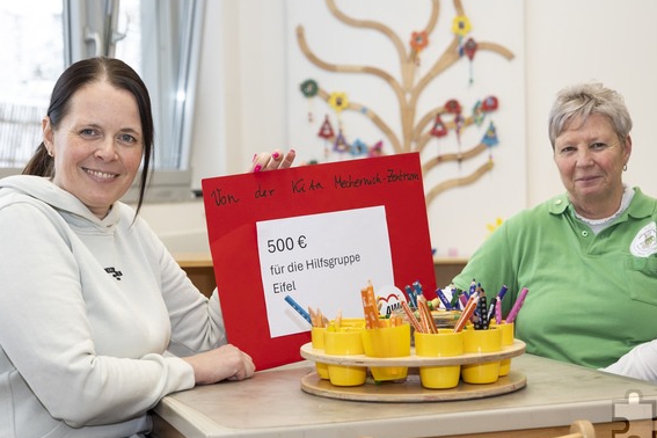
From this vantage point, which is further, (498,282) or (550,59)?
(550,59)

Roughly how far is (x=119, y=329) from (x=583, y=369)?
851 millimetres

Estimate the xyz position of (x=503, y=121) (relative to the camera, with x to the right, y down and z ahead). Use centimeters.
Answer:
(81, -45, 428)

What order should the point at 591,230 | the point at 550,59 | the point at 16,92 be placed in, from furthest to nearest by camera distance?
the point at 550,59 > the point at 16,92 > the point at 591,230

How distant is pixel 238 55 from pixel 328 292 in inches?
114

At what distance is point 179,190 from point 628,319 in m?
2.64

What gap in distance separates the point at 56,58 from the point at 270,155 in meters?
2.24

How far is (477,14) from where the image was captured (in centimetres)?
430

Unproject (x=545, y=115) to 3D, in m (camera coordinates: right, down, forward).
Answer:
(0.99, -0.47, 4.22)

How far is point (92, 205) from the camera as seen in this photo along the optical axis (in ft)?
5.81

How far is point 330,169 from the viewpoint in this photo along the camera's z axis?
1.91 m

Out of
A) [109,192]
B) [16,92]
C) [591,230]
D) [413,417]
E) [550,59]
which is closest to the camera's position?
[413,417]

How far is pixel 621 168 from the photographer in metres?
2.31

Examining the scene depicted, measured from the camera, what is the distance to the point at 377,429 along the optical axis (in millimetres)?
1319

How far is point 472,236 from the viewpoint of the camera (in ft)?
14.2

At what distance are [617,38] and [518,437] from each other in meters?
3.10

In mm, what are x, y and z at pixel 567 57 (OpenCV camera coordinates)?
(1081, -732, 4194)

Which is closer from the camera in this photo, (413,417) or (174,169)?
(413,417)

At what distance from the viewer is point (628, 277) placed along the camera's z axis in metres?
2.17

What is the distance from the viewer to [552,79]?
4.22m

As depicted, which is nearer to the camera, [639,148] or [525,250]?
[525,250]

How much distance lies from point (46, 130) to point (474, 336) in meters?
0.91

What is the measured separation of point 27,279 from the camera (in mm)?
1498
